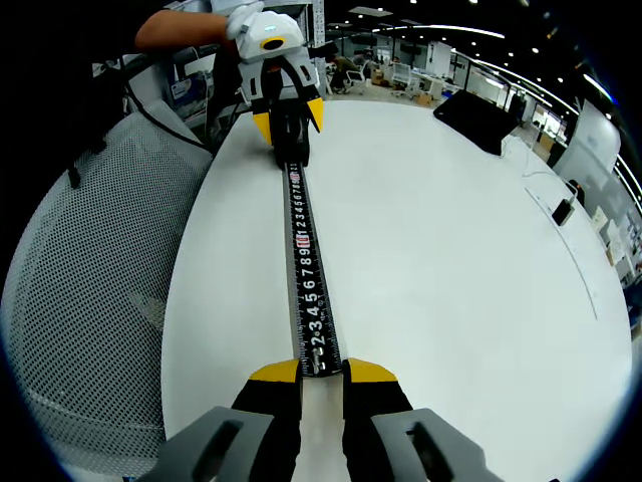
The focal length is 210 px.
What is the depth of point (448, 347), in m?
0.129
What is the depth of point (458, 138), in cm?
36.0
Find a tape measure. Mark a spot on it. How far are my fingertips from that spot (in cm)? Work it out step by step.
Where the fingertips would meet: at (329, 351), depth ~ 12.5 cm
Tape measure: at (319, 355), depth ~ 11.8 cm
Forward = object depth - fingertip depth = 11.8 - 12.5 = -0.7 cm
Right of the fingertips ~ -0.6 cm
Down from the fingertips ~ -0.1 cm
Straight-line distance = sqrt(forward**2 + right**2 + down**2) = sqrt((-0.7)**2 + (-0.6)**2 + (-0.1)**2) = 0.9 cm
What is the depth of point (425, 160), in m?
0.278
